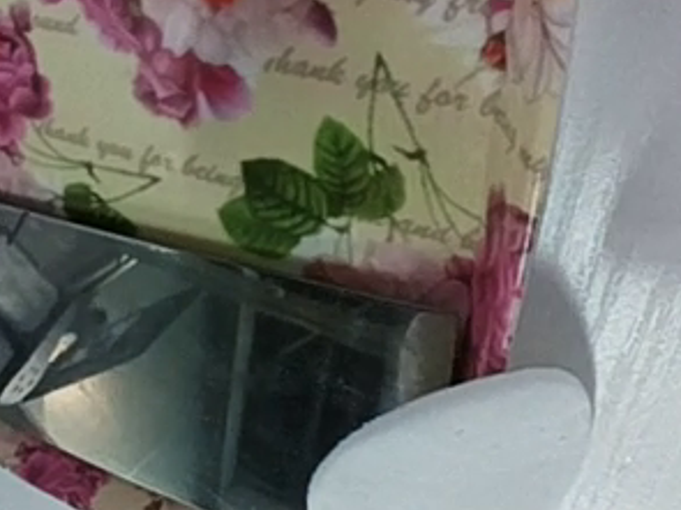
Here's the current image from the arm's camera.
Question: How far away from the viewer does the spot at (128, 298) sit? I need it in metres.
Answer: The spot at (128, 298) appears at a camera distance of 0.161 metres.

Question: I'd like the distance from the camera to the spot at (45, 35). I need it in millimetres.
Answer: The z-distance from the camera to the spot at (45, 35) is 142 millimetres.

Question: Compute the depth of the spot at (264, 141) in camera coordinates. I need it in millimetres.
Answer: In this image, the depth of the spot at (264, 141) is roughly 135 millimetres.

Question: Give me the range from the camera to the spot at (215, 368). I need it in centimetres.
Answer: The spot at (215, 368) appears at a camera distance of 15.9 centimetres.

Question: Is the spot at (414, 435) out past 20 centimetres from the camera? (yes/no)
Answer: No.

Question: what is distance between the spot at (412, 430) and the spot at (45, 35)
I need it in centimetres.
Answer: A string stretched from the spot at (412, 430) to the spot at (45, 35) would measure 9.9 centimetres.

